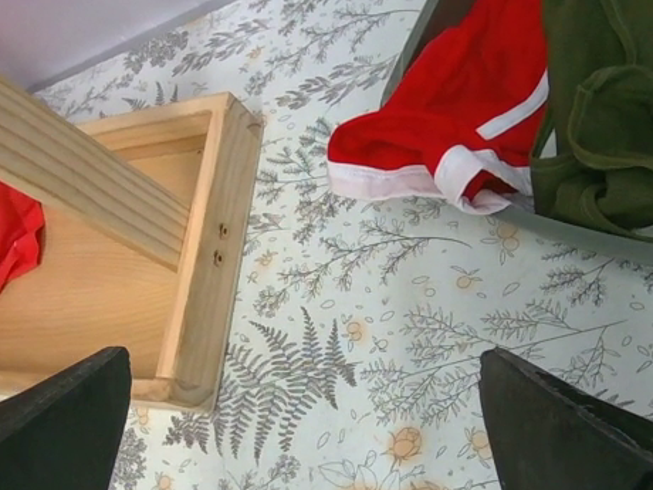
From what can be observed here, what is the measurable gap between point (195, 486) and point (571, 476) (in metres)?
0.370

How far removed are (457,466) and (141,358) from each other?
256 mm

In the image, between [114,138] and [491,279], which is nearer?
[491,279]

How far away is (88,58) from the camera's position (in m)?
0.671

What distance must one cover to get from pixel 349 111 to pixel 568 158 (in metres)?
0.196

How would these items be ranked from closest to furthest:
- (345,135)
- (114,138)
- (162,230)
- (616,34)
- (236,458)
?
(345,135), (616,34), (236,458), (162,230), (114,138)

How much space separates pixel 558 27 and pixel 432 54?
76 millimetres

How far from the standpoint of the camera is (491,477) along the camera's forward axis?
0.340 m

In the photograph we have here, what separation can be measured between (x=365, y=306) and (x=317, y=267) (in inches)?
1.96

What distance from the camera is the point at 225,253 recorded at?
17.92 inches

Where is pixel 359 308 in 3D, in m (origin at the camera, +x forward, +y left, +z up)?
(0.415, -0.022, -0.043)

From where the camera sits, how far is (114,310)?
0.505m

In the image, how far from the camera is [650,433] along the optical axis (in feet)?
0.295

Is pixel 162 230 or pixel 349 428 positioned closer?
pixel 349 428

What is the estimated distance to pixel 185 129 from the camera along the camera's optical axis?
1.653 feet

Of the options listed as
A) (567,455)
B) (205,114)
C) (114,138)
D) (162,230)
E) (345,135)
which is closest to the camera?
(567,455)

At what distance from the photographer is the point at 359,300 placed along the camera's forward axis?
16.43 inches

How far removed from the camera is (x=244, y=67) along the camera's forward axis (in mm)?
554

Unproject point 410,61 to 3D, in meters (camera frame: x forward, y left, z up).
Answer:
(0.397, -0.053, 0.114)

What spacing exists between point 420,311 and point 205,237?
159 mm

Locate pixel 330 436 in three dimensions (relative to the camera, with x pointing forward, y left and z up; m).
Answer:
(0.390, -0.002, -0.124)

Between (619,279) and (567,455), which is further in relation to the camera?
(619,279)

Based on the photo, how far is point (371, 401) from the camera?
0.387 meters
